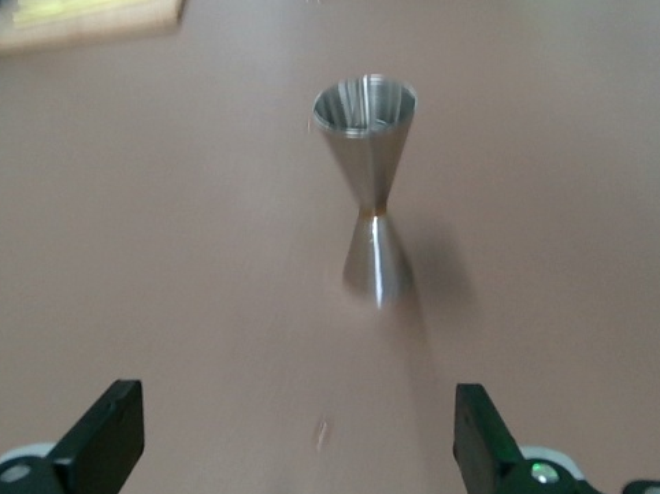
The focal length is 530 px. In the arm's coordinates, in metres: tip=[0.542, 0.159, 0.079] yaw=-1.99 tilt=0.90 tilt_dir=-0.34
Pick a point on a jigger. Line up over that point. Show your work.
Jigger: pixel (367, 188)
Spot straight below the gripper: (335, 485)
Offset right in the image: about 0.025 m
Offset up in the image: about 0.112 m
Image right, in the arm's axes = (cos(yaw), sin(yaw)) = (cos(-1.99), sin(-1.99)) = (-0.407, -0.913)
Image up, in the arm's axes = (-sin(yaw), cos(yaw)) = (0.913, -0.407)
Move = offset right * image right + offset up * image up = 0.025 * (-0.407, -0.913) + 0.112 * (0.913, -0.407) = (0.092, -0.068) m
Target = tip + move = (0.542, 0.159) + (0.092, -0.068) = (0.634, 0.091) m
Distance to move = sqrt(0.092^2 + (-0.068)^2) = 0.114 m
Lined up already (within 0.02 m)? 0.114 >= 0.02, so no
